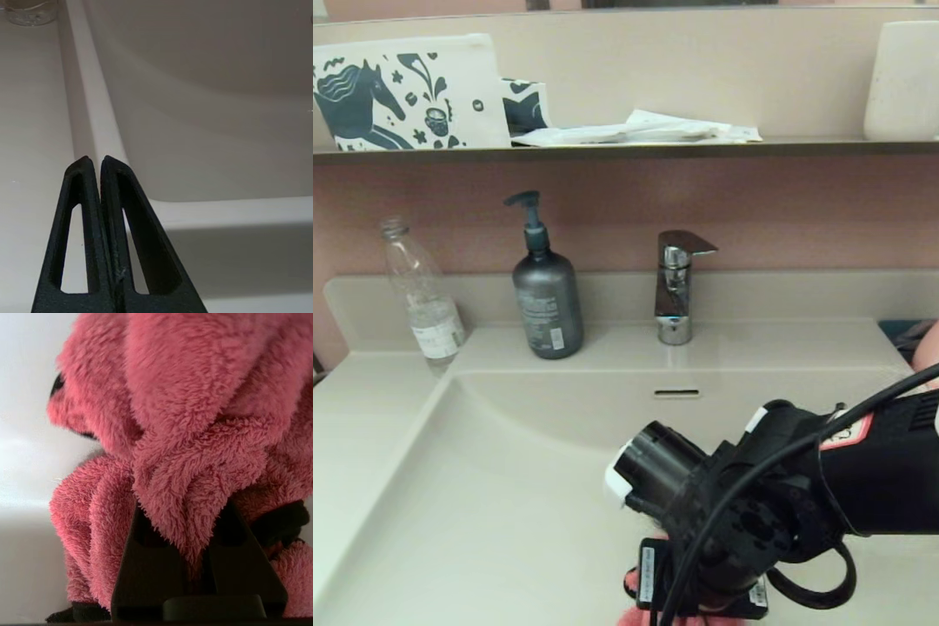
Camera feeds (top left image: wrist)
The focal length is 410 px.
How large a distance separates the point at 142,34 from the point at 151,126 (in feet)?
0.38

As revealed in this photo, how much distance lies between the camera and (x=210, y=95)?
0.50 m

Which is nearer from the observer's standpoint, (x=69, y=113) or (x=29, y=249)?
(x=29, y=249)

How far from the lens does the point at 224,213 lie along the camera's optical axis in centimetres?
17.0

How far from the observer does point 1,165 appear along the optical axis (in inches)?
11.19

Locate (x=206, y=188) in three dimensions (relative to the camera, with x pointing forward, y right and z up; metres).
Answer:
(0.364, 0.040, -0.028)

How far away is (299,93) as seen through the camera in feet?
1.75

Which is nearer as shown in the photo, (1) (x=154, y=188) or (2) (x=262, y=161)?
(1) (x=154, y=188)

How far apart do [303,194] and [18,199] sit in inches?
9.98

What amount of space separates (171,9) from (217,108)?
0.397ft

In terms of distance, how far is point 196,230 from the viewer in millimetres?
164

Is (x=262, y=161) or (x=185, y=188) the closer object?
(x=185, y=188)

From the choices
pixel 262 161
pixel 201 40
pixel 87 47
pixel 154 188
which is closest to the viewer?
pixel 87 47

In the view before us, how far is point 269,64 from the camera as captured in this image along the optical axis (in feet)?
1.68

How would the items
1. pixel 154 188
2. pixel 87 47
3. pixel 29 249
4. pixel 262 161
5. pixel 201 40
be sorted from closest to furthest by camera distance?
1. pixel 29 249
2. pixel 87 47
3. pixel 154 188
4. pixel 262 161
5. pixel 201 40

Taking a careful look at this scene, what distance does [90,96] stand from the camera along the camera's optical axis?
0.23m

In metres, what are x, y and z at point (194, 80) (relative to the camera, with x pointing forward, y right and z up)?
(0.498, 0.041, 0.088)

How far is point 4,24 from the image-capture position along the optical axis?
0.49 metres

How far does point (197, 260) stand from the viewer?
7.00 inches

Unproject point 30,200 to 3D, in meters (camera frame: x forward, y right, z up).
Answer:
(0.261, -0.085, -0.030)

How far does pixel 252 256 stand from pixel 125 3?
1.131 ft

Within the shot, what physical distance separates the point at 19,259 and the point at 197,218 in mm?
117
